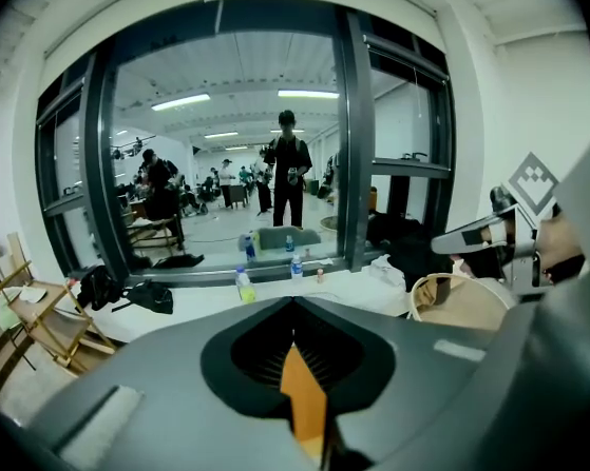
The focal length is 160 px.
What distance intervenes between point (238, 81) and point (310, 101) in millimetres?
1961

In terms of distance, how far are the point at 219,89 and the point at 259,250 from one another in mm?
3272

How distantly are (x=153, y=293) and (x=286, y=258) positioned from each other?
0.870 metres

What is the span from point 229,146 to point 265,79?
96.85 inches

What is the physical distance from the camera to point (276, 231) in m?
1.343

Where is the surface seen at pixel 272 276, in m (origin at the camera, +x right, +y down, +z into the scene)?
(-0.135, 0.252, 0.958)

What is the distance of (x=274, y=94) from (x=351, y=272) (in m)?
3.943

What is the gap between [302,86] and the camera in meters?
2.375

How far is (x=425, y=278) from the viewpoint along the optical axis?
774 millimetres

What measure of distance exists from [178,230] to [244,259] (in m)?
0.996

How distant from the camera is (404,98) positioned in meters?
1.858

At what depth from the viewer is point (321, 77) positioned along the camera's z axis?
2139 mm

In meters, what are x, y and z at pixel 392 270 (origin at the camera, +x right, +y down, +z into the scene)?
(0.585, 0.218, 0.872)

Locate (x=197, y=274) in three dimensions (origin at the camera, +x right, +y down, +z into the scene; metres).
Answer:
(-0.630, 0.262, 0.941)

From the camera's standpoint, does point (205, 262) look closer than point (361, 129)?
No

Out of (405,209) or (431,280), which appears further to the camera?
(405,209)

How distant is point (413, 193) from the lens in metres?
1.374

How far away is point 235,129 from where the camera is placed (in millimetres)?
3960

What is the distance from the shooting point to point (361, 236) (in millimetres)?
913

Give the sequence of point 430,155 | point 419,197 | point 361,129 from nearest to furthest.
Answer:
point 361,129
point 430,155
point 419,197

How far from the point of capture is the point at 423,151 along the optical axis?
108.3cm

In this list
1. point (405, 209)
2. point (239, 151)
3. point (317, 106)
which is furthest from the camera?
point (239, 151)

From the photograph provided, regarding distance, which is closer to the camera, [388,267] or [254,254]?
[388,267]
